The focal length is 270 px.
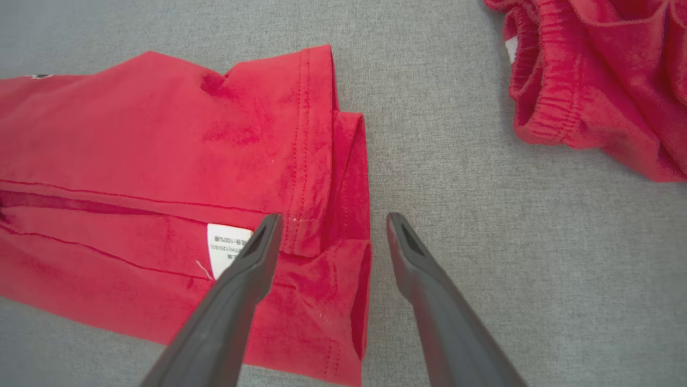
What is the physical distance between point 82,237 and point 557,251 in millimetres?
248

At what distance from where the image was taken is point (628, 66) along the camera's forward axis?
91mm

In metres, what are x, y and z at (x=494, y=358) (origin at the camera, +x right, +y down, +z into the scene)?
(0.031, 0.034, 0.053)

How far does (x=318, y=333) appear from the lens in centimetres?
11.8

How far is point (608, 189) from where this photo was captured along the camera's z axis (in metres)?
0.123

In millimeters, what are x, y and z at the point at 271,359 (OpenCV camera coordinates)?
(-34, 80, 124)

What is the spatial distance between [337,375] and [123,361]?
0.125 m

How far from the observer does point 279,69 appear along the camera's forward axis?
14.2 centimetres

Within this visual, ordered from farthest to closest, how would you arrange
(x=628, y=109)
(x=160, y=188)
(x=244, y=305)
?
(x=160, y=188) > (x=628, y=109) > (x=244, y=305)

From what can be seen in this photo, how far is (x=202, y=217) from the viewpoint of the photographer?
0.408 ft

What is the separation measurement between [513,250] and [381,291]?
6.5 centimetres

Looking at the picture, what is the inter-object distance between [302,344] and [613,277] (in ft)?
0.476

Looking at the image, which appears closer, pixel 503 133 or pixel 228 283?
pixel 228 283

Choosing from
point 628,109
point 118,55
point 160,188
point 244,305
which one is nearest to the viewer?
point 244,305

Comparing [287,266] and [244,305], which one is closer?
[244,305]

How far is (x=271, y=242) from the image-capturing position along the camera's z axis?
90 mm

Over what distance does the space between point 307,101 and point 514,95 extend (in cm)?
10.0

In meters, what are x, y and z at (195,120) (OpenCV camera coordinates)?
(-0.075, -0.037, 0.133)

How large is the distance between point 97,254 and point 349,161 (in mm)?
147

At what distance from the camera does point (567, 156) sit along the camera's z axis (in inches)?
5.08

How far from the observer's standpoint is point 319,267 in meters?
0.112

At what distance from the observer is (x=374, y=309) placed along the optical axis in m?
0.124

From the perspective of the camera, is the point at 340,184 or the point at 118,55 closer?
the point at 340,184
